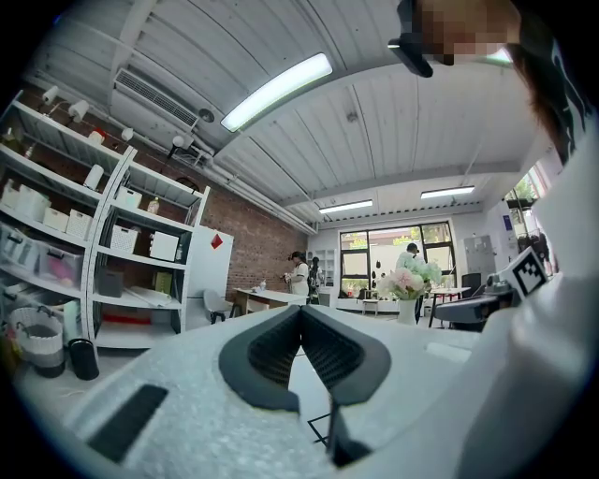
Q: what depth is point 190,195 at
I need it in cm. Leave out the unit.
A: 144.5
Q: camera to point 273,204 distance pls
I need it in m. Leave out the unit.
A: 3.022
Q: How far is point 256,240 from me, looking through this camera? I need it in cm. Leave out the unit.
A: 306.4
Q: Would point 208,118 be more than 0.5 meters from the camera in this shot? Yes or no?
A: yes
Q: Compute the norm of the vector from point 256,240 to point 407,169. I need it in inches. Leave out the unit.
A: 132.6
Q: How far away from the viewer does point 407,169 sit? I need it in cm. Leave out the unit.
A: 208.7
